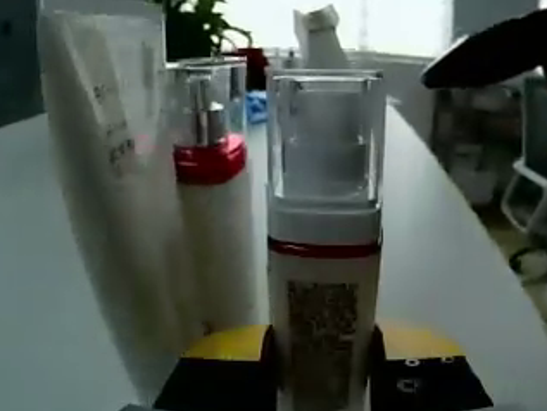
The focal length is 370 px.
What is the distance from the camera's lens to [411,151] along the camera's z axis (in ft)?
2.00

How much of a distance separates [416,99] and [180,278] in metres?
2.26

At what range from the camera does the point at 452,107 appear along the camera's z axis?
6.064ft

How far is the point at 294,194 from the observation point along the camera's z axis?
8.3 cm

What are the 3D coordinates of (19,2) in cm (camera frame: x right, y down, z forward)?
(-211.5, -152.8, 207.3)

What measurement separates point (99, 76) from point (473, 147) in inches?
85.63

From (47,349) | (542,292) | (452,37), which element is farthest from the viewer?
(452,37)

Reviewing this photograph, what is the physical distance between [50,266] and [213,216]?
0.760 feet

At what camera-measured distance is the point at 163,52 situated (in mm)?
115

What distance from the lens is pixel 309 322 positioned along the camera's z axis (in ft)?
0.29

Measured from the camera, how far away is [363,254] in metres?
0.08

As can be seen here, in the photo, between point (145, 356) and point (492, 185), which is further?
point (492, 185)

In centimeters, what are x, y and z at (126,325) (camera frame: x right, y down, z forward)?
(-4.8, 4.0, 10.8)

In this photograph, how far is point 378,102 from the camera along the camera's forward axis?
0.239 feet

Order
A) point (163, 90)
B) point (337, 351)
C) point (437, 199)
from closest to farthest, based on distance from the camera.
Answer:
point (337, 351) < point (163, 90) < point (437, 199)

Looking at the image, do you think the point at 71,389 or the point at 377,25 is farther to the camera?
the point at 377,25

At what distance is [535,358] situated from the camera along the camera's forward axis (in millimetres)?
175

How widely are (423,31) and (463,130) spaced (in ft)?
2.17

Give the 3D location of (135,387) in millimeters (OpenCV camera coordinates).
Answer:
(-56, 74, 127)

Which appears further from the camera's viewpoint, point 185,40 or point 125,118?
point 185,40

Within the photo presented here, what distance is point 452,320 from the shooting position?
0.736ft

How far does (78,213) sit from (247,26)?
2.31 metres

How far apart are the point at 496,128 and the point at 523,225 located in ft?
3.03
